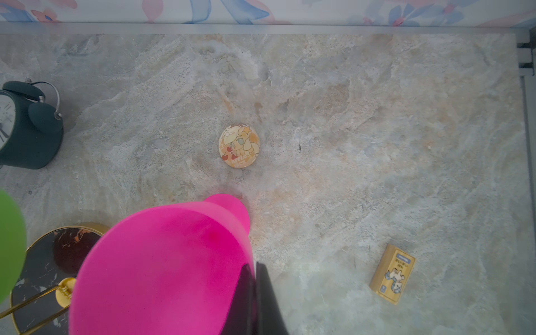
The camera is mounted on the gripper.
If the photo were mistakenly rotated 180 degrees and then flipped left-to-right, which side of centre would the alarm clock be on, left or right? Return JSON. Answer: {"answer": "left"}
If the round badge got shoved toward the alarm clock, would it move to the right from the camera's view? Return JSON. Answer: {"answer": "no"}
